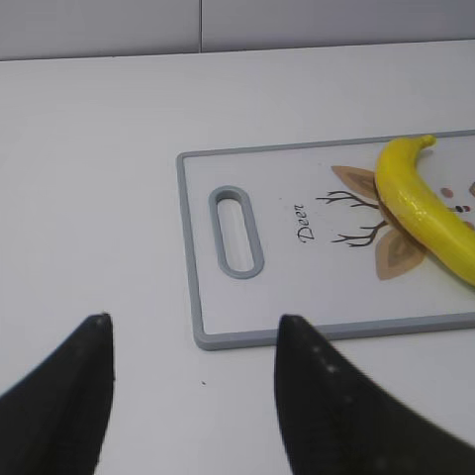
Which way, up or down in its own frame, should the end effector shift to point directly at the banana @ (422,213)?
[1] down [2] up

1

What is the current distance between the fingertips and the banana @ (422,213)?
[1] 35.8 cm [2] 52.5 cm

1

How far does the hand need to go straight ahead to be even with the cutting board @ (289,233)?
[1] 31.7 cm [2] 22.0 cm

1

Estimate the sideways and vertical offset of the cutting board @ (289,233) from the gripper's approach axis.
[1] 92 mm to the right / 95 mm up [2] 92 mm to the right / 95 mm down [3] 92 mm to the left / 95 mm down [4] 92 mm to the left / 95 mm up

2

